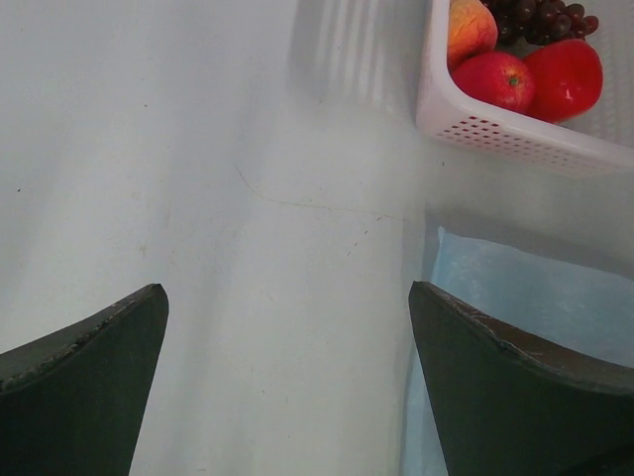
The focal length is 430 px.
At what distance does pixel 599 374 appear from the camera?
7.1cm

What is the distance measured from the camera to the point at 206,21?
0.399m

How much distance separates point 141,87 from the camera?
14.36 inches

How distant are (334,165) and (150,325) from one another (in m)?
0.292

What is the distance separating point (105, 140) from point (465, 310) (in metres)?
0.331

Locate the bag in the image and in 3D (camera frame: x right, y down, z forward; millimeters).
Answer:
[561,307], at (234, 67, 422)

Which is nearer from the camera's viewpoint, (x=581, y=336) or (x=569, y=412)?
(x=569, y=412)

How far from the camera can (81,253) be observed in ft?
1.043

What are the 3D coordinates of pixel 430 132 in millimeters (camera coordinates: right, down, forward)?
(109, -102, 419)

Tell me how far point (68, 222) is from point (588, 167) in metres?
0.458

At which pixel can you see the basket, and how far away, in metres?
(551, 144), 0.347 metres

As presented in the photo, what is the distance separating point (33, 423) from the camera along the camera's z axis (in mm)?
70

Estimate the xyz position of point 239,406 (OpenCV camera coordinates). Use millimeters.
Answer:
(-60, 128, 321)

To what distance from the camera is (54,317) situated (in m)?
0.302

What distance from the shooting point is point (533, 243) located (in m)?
0.432

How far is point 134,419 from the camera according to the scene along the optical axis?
116mm

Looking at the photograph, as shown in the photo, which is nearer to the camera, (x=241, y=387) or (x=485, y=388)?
(x=485, y=388)

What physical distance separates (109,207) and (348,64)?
26.6 cm

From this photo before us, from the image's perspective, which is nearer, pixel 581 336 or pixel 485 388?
pixel 485 388
